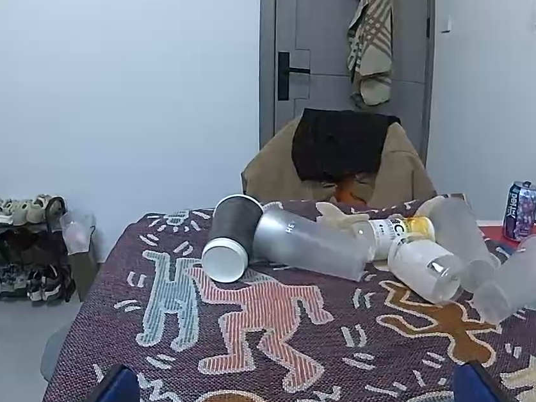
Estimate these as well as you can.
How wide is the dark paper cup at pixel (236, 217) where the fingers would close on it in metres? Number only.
0.064
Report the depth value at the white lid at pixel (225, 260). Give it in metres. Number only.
0.525
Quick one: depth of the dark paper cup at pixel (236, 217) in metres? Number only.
0.571
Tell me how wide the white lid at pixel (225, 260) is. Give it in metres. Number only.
0.062
